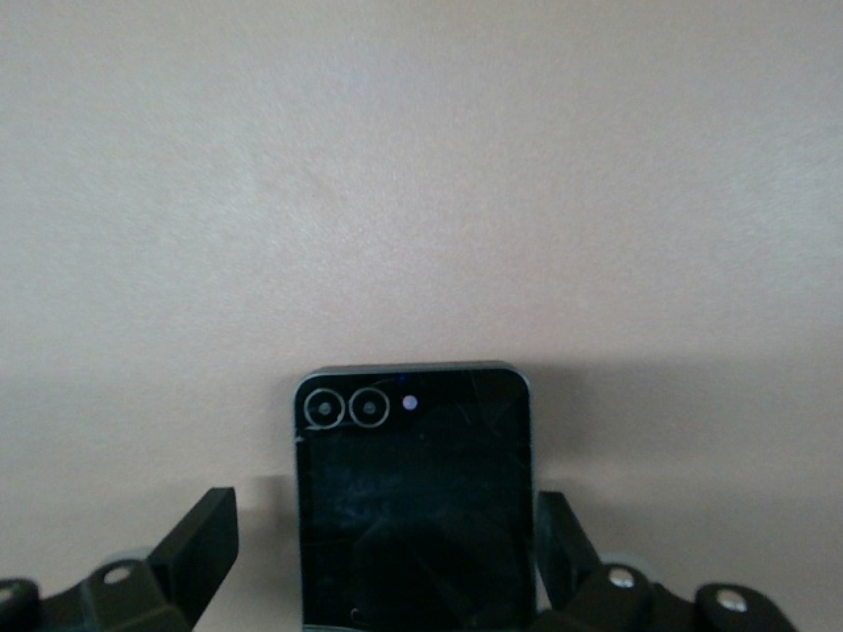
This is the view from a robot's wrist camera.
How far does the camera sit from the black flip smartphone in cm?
15.0 cm
